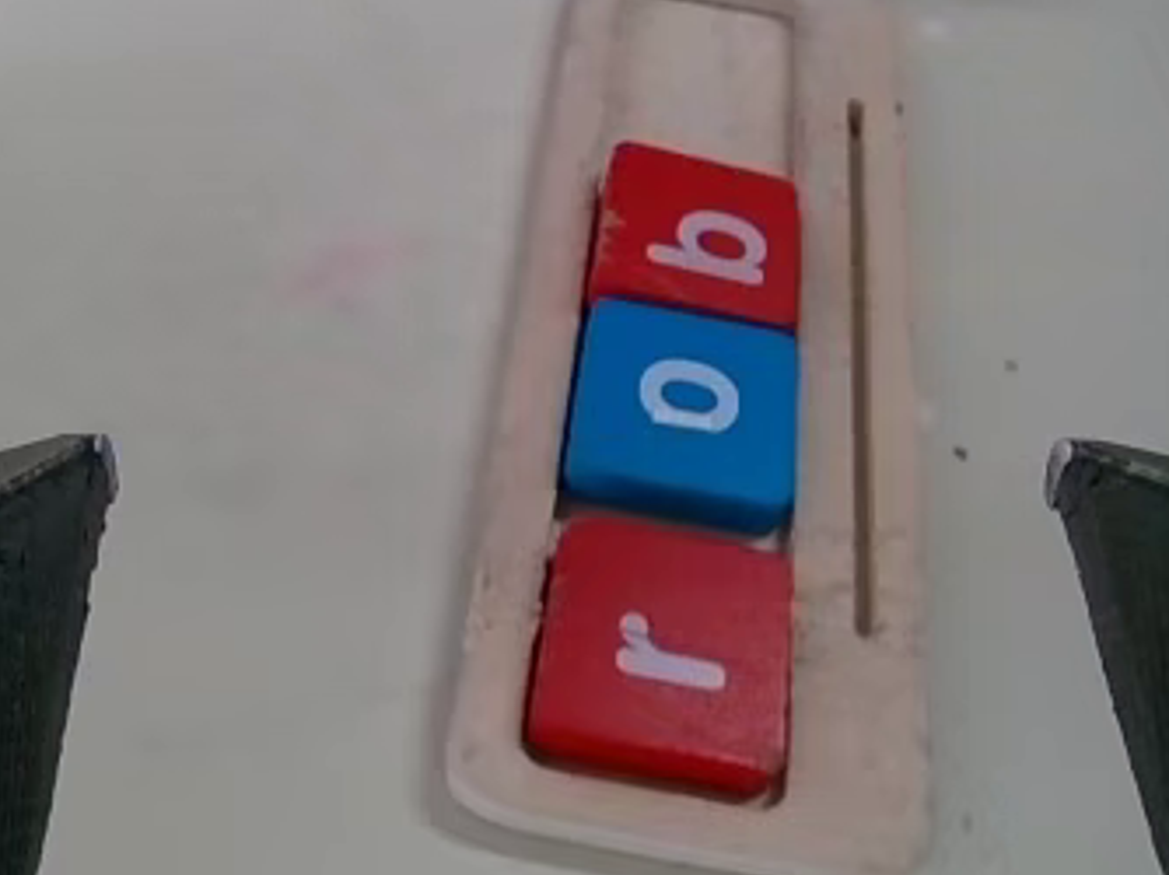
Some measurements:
From the image, the width of the blue block located at (687, 397) is estimated at one inch.
